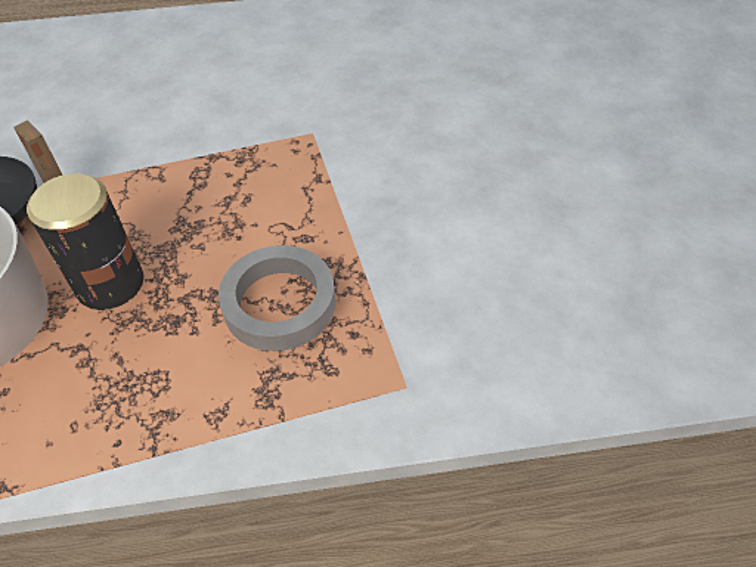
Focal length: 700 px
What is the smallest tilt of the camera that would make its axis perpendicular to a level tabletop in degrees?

Around 38°.

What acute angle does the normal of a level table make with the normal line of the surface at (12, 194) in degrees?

Around 0°.

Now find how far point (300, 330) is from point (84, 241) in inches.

Around 8 inches.

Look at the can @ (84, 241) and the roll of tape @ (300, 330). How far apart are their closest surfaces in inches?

Around 3 inches.

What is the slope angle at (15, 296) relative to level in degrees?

Around 87°.

